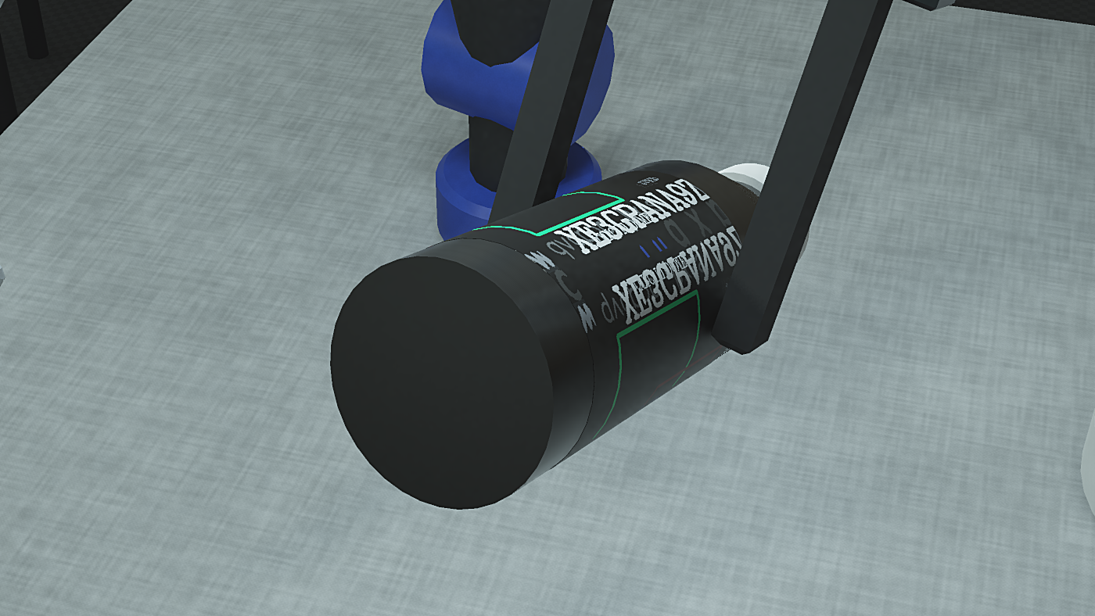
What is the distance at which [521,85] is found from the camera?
759mm

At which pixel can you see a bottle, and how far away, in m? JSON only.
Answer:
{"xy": [538, 329], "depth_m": 0.289}

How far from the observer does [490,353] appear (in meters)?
0.294

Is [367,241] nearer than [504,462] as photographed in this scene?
No

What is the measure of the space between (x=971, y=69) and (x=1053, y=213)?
14.2 centimetres

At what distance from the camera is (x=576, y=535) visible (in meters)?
0.686

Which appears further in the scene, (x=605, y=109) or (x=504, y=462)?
(x=605, y=109)

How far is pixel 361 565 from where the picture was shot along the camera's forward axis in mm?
672

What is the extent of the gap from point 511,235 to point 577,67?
5.6cm

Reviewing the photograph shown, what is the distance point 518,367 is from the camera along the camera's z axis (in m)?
0.291

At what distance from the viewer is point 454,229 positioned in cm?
81.9

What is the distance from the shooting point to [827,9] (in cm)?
32.1

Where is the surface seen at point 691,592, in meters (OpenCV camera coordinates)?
(0.056, 0.111, 0.663)

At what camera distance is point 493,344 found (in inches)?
11.53

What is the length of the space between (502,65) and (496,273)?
1.573 ft

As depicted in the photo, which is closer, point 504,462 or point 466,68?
point 504,462

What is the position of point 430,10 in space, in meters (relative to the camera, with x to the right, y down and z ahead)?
(-0.070, -0.178, 1.022)

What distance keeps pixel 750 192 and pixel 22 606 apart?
1.271 feet
